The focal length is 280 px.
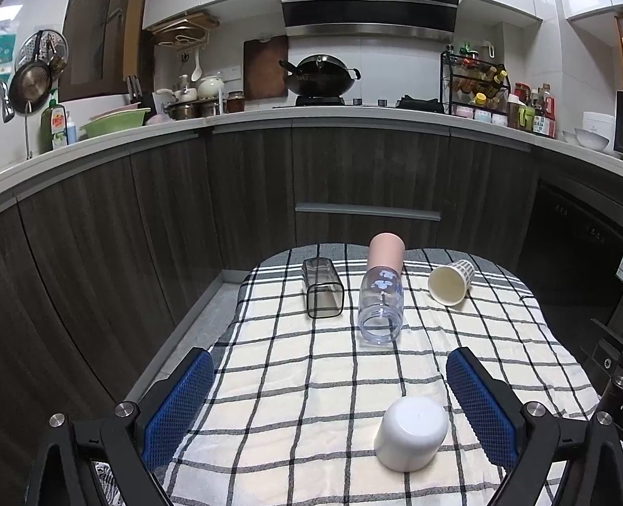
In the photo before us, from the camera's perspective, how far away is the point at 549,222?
748 millimetres

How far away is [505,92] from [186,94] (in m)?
1.709

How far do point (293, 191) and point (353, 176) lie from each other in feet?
0.798

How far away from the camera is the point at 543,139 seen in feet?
2.313

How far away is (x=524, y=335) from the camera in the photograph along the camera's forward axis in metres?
0.355

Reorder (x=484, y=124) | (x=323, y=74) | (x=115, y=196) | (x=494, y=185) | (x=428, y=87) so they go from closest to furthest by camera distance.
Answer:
(x=115, y=196)
(x=484, y=124)
(x=494, y=185)
(x=323, y=74)
(x=428, y=87)

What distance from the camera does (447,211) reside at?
3.300ft

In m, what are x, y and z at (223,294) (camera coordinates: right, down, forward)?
(-0.428, 0.195, 1.314)

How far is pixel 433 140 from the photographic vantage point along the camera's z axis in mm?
896

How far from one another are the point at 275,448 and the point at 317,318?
0.727 ft

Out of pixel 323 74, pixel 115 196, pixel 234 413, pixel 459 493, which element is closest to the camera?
pixel 459 493

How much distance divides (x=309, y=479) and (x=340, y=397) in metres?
0.110

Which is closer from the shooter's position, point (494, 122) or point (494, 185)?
point (494, 185)

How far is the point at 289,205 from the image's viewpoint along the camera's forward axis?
113.0 cm

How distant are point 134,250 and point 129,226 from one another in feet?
0.254

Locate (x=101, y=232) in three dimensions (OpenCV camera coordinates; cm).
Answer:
(-56.1, -6.2, 60.0)

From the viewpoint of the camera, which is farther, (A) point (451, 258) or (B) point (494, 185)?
(B) point (494, 185)

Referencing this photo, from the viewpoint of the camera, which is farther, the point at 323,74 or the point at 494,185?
the point at 323,74

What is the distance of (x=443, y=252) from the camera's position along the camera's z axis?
62.4 cm

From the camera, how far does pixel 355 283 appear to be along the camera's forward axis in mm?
521

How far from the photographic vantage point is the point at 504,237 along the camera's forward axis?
3.227 ft

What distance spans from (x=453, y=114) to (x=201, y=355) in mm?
1389

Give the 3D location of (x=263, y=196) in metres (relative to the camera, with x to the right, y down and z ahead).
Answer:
(-0.199, -0.231, 1.133)
